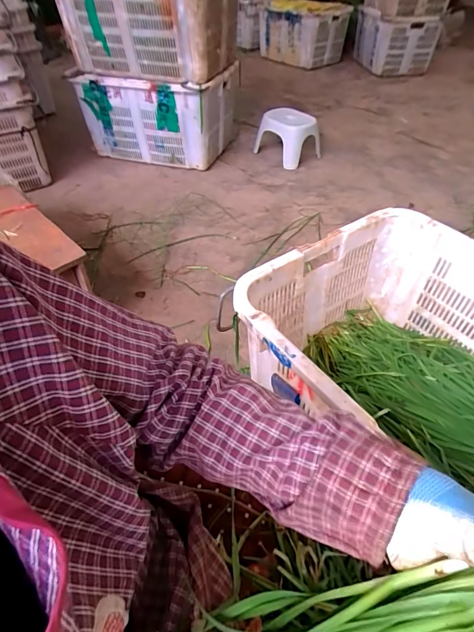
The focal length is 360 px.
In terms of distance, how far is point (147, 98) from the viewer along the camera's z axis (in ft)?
4.46

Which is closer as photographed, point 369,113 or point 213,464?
point 213,464

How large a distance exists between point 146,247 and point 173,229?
12.4 centimetres

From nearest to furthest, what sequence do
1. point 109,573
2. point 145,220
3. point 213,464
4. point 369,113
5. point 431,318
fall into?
1. point 109,573
2. point 213,464
3. point 431,318
4. point 145,220
5. point 369,113

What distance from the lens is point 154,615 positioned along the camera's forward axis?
1.036 feet

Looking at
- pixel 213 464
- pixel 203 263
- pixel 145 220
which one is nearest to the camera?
pixel 213 464

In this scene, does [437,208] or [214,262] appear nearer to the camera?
[214,262]

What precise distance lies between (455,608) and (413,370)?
1.941 feet

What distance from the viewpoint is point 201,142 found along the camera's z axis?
58.78 inches

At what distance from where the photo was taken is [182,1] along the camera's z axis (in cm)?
104.4

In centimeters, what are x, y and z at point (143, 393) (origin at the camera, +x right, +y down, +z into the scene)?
(-7.8, 6.5, 30.6)

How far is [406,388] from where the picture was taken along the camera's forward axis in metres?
0.71

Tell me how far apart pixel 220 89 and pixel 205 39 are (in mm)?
207

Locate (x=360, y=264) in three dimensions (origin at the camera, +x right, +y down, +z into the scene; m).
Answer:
(0.279, -0.116, 0.826)

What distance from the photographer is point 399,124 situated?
6.781 feet

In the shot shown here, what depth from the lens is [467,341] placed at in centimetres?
77.1

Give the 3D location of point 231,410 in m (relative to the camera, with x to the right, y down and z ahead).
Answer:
(-0.005, 0.079, 0.302)

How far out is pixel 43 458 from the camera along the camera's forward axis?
206mm

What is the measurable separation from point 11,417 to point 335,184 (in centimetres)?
158.4

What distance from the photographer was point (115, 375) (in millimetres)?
271

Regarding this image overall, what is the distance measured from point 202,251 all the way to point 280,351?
31.87 inches

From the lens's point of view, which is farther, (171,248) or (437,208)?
(437,208)
